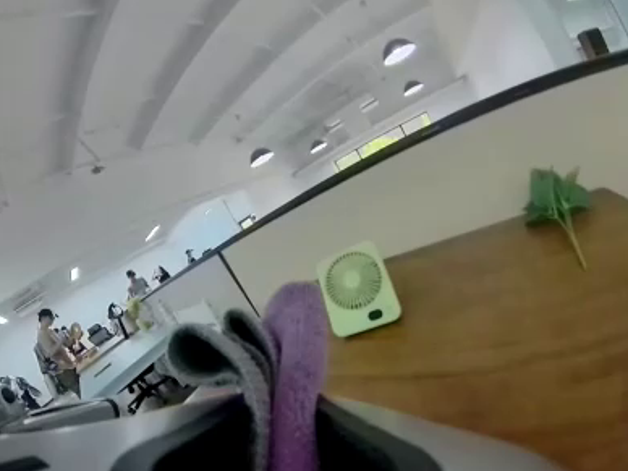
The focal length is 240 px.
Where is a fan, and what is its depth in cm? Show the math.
Pixel: (355, 282)
Opposite edges: (343, 251), (370, 327)
Span in pixels = sqrt((370 - 343)**2 + (327 - 251)**2) = 81 px
Real span ~ 15.7 cm
Distance = focal length * real span / span in pixels = 240 * 15.7 / 81 = 46.5 cm
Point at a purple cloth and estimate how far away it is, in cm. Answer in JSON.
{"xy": [298, 319], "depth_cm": 10.9}
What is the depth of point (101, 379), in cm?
120.9
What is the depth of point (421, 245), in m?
0.61
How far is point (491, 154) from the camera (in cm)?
42.4
